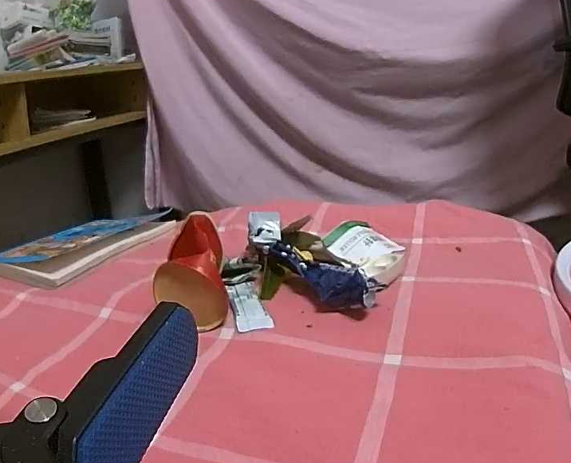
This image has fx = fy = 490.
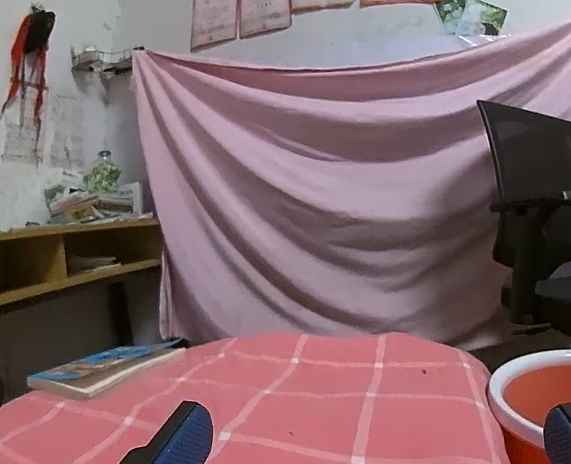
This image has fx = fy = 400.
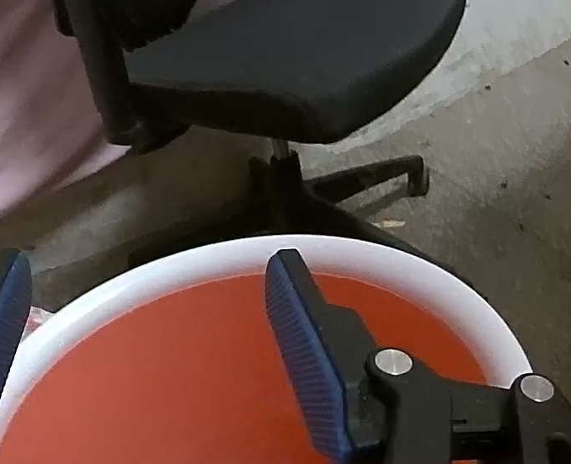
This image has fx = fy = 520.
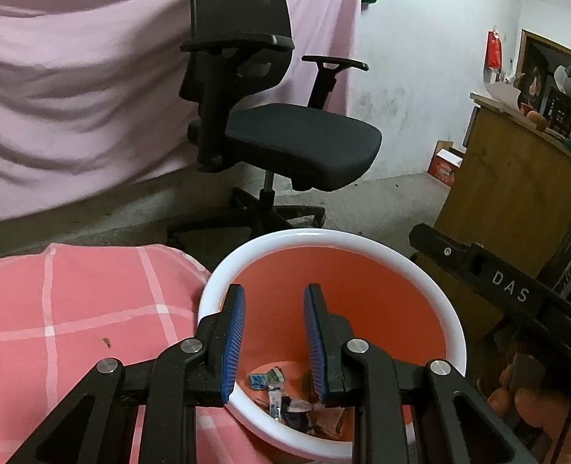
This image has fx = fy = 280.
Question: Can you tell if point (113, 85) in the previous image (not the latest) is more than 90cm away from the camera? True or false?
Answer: False.

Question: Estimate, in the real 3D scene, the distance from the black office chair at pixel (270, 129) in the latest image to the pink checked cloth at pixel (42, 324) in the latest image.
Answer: Approximately 57.0cm.

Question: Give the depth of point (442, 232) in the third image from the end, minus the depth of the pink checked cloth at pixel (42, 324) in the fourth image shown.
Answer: 96.1cm.

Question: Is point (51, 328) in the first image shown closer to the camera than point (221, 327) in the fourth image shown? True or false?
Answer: False.

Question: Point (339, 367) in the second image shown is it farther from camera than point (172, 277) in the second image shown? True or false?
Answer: False.

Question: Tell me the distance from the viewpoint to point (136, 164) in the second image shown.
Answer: Approximately 146.1cm.

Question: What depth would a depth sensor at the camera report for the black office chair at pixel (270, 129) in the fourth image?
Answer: Approximately 60.2cm.

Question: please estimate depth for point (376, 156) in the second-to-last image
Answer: Approximately 124.5cm.

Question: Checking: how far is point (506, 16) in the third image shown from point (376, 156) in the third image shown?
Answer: Approximately 63.7cm.

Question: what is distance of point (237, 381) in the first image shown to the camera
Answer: Approximately 26.2cm.

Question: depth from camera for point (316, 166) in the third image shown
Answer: Approximately 118.4cm.

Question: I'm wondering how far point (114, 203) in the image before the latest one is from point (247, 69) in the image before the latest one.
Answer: Approximately 69.3cm.

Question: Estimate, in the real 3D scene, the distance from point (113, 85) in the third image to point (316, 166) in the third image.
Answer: Approximately 70.2cm.

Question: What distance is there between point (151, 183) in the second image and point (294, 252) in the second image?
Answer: Approximately 55.2cm.

